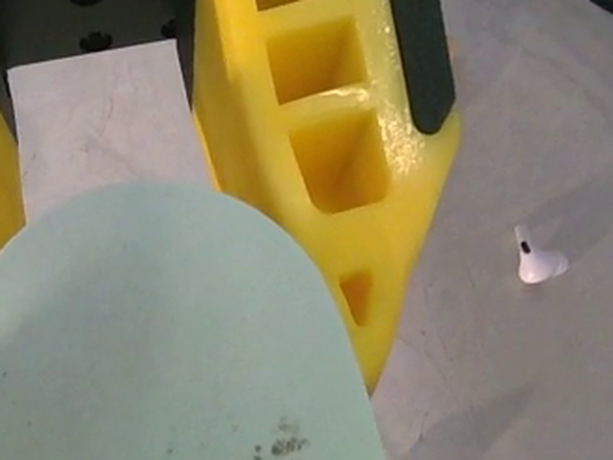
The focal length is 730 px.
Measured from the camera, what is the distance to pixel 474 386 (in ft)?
1.109

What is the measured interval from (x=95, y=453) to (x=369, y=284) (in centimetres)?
3.6

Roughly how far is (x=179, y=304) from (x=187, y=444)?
0.013 meters

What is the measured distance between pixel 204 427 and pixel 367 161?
1.49 inches

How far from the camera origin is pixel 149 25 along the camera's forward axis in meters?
0.134

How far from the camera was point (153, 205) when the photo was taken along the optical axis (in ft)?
0.229

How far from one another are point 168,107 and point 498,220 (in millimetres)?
187

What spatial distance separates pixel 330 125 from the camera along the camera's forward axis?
3.33 inches

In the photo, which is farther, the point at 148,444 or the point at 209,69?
the point at 209,69

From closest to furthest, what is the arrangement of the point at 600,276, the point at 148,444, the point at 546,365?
1. the point at 148,444
2. the point at 546,365
3. the point at 600,276

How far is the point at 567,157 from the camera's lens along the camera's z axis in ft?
1.320

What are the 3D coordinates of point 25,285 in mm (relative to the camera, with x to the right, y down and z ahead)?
(-27, 5, 66)

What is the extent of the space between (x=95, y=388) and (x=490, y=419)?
0.951 feet

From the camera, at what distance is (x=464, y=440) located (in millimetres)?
326

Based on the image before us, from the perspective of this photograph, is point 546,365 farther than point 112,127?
No

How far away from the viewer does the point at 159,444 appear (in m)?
0.066

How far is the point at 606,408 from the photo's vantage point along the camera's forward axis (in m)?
0.336

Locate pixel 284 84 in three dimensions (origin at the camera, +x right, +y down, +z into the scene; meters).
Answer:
(-0.003, -0.018, 0.089)

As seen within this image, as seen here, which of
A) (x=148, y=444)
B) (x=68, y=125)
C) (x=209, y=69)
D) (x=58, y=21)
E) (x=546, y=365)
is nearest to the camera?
(x=148, y=444)

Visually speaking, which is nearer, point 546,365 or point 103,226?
point 103,226

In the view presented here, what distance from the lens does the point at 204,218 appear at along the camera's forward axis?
0.231 ft

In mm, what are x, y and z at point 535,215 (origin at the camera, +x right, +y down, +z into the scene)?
(112, -7, 384)
